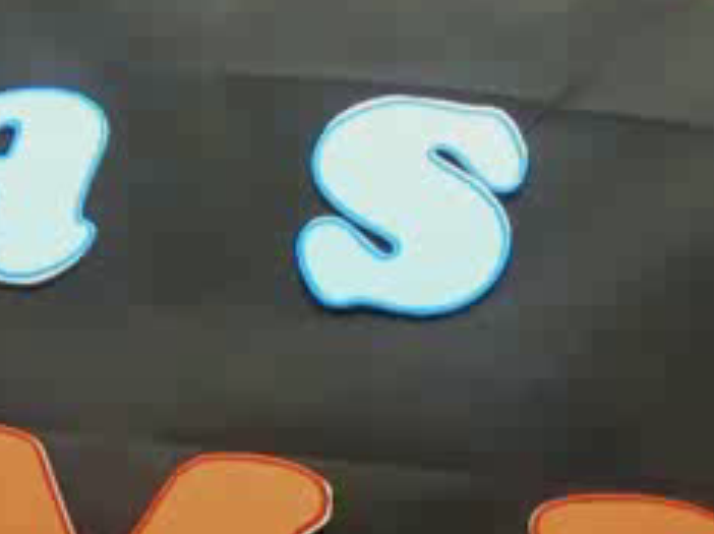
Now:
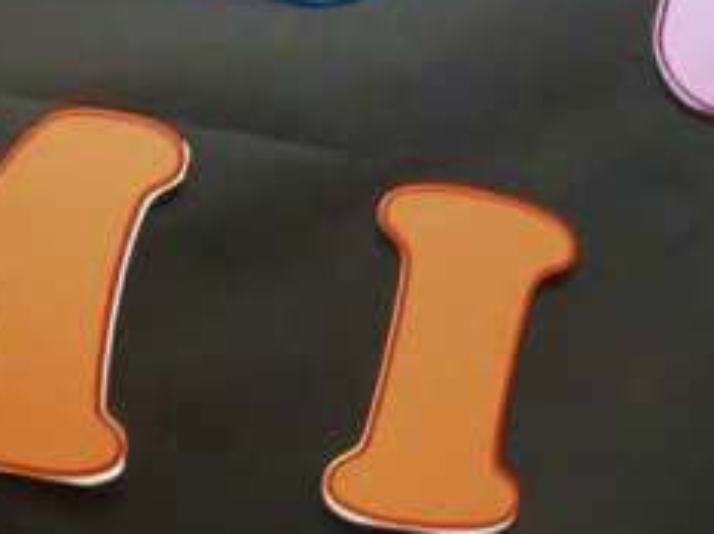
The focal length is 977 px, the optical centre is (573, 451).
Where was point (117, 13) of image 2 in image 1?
[233, 344]
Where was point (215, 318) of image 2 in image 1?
out of view
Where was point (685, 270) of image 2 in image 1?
out of view
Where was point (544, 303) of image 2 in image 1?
out of view
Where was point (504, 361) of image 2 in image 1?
out of view
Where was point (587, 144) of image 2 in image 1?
out of view
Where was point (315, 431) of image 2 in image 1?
out of view
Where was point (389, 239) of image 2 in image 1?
out of view
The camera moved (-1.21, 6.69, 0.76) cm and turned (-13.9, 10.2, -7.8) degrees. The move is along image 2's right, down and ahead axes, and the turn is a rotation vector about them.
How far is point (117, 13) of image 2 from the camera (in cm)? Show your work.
In image 1: (233, 344)
Lens distortion: too large to triangulate
Depth by eye ≈ 55.4 cm
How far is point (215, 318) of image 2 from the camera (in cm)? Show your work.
In image 1: out of view, so can't triangulate
Depth by eye ≈ 60.7 cm
